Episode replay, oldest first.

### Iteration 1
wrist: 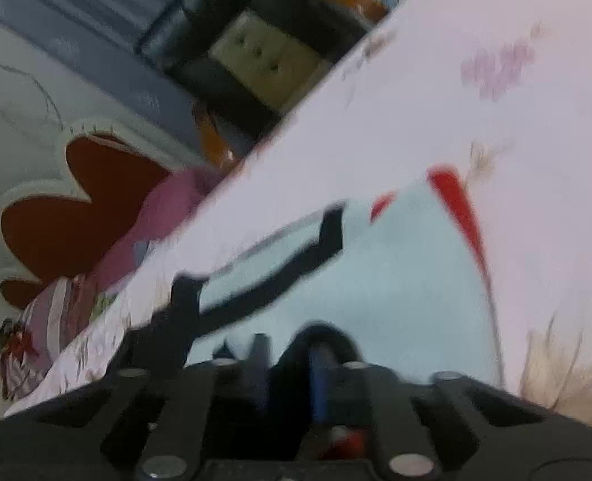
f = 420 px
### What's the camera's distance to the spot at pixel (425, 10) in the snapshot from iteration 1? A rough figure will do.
around 9 inches

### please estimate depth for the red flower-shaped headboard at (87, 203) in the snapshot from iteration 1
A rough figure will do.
around 64 inches


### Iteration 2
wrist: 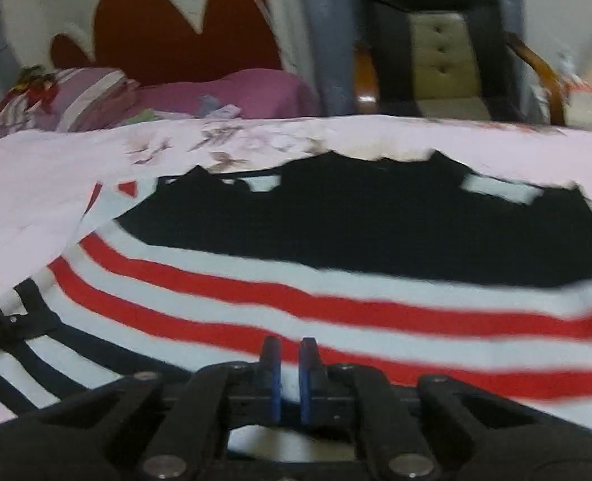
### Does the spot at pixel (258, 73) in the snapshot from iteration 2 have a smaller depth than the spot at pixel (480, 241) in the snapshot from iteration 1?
no

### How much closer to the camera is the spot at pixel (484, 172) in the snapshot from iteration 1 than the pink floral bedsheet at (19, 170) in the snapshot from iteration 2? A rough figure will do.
15 inches

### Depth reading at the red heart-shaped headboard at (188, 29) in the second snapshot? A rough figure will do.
around 61 inches

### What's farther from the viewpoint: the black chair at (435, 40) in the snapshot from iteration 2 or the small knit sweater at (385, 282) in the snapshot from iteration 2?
the black chair

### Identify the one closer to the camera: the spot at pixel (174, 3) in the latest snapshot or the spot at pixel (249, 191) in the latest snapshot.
the spot at pixel (249, 191) in the latest snapshot

